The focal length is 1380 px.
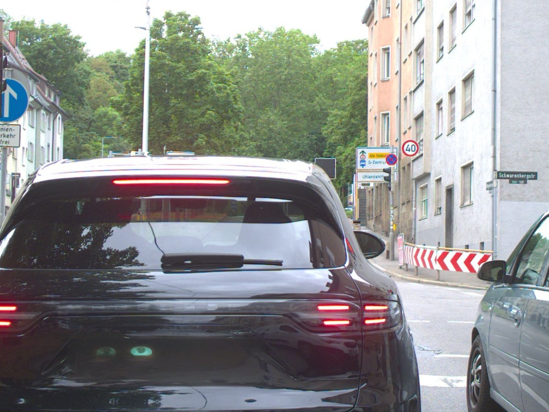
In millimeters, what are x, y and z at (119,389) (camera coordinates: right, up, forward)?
(-543, -640, 4829)

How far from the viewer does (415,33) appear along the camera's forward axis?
2372 inches

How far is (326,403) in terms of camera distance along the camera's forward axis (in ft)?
16.1

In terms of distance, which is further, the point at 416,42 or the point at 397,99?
the point at 397,99

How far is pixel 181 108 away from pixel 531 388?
2129 inches

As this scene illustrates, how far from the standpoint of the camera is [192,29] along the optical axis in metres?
62.4

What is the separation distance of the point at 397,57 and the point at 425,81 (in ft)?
36.9

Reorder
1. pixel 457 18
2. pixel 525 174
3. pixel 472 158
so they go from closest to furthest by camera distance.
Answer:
pixel 525 174 → pixel 472 158 → pixel 457 18

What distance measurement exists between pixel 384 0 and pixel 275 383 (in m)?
67.8

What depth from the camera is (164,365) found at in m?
4.90

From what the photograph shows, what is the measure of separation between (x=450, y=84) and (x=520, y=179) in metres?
13.0

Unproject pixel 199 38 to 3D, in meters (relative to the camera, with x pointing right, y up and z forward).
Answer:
(-3.37, 7.55, 62.42)

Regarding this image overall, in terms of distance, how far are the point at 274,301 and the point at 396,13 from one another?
6133 cm

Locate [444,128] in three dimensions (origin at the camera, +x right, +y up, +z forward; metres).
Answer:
(6.16, 2.77, 50.22)

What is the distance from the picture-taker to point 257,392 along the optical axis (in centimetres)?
490

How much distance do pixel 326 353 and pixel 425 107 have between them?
162 ft

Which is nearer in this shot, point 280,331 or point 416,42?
point 280,331

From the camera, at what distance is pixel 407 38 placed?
6302cm

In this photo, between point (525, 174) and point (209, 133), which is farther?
point (209, 133)

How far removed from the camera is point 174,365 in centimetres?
490

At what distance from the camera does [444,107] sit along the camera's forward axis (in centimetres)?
5026

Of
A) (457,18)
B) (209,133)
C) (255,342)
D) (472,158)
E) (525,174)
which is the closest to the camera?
(255,342)

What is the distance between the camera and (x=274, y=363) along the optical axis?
196 inches
